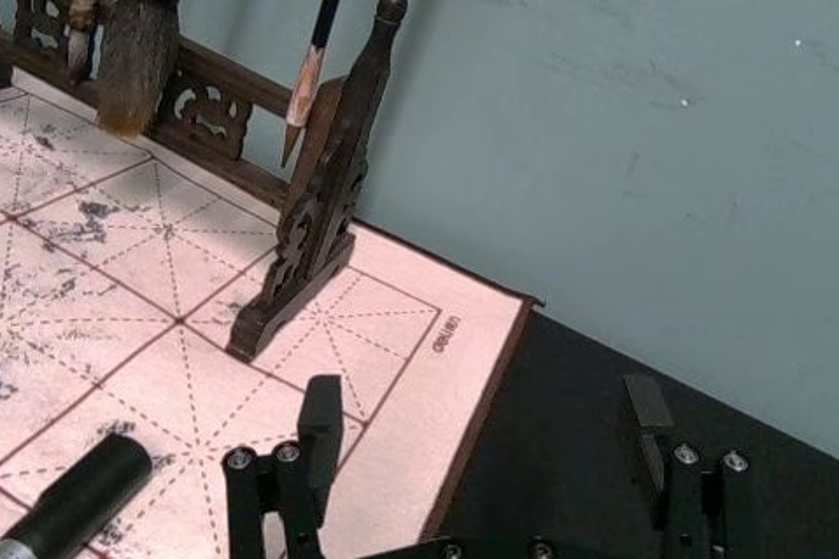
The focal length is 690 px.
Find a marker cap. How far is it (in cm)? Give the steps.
Position in the image: (53, 530)
Endpoints: (59, 478), (104, 523)
Size in pixels = √((104 − 59)² + (523 − 478)²) = 64 px
True size ≈ 2.0 cm
Depth = focal length × true size ÷ size in pixels = 690 × 2.0 ÷ 64 = 21.6 cm
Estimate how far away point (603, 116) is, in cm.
38.7
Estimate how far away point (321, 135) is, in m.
0.308
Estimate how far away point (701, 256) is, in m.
0.399
